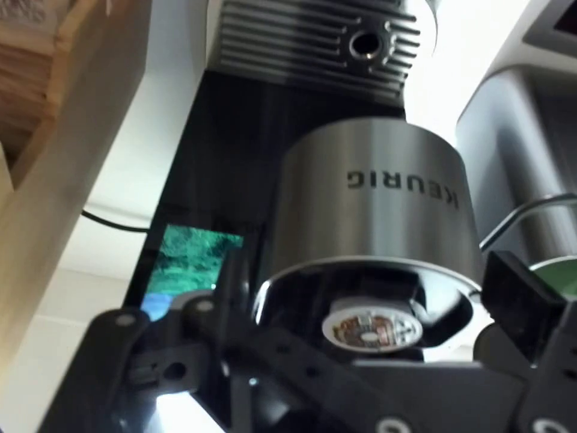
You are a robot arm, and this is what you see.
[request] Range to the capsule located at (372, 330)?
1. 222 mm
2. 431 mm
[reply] 1. 222 mm
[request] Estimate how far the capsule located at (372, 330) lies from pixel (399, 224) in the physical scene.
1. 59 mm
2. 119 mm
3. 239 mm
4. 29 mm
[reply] 1. 59 mm
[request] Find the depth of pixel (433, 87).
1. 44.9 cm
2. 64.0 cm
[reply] 1. 44.9 cm
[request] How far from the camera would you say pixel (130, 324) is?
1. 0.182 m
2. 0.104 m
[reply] 2. 0.104 m
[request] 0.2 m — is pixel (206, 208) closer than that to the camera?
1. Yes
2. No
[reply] 2. No
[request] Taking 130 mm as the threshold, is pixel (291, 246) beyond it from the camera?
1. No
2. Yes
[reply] 2. Yes
